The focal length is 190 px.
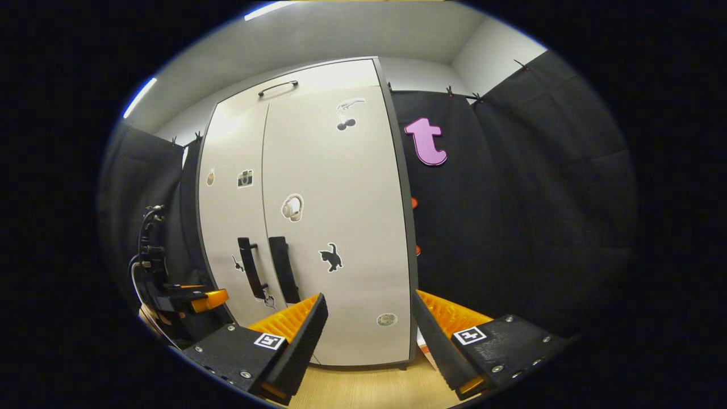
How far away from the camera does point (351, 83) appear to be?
0.388 meters

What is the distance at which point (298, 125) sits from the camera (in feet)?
1.216

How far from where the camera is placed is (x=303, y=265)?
352mm

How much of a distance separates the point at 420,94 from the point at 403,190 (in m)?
1.061

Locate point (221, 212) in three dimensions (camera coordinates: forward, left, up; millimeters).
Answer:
(378, 380, -11)

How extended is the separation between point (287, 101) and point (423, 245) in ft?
2.948

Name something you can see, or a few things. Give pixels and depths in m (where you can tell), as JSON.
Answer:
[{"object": "black cloth wall", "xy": [512, 216], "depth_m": 0.773}, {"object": "shoe cabinet", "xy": [318, 226], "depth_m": 0.354}, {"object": "floor", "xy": [370, 387]}, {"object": "grey ceiling", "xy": [341, 33]}]

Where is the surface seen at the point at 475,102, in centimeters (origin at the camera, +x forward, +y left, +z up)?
(95.0, -83.3, 90.3)

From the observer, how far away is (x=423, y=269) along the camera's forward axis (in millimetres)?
871

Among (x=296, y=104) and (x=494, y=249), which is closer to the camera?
(x=296, y=104)

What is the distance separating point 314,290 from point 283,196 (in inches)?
9.50

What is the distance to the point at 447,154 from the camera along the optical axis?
0.905 m

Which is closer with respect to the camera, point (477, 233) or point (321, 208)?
point (321, 208)

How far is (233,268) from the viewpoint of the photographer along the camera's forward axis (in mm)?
375

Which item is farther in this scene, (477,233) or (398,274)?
(477,233)

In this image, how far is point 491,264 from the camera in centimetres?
81.8

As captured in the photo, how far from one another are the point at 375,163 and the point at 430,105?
0.962 meters

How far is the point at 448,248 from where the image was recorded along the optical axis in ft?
2.828
